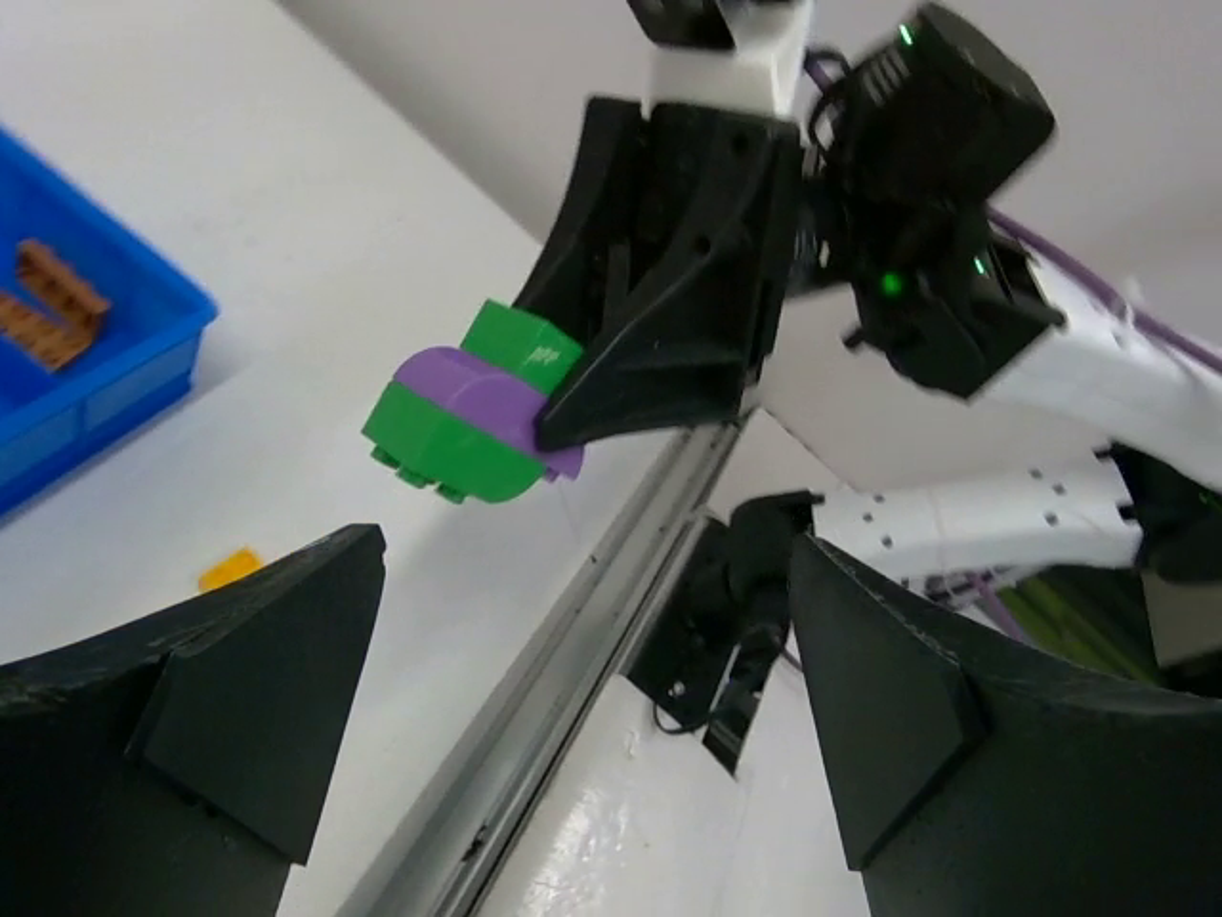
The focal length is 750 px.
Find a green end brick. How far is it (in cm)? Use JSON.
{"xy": [520, 342], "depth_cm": 23.1}
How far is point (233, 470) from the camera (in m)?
0.487
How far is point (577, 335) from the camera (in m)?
0.278
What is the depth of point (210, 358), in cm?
52.0
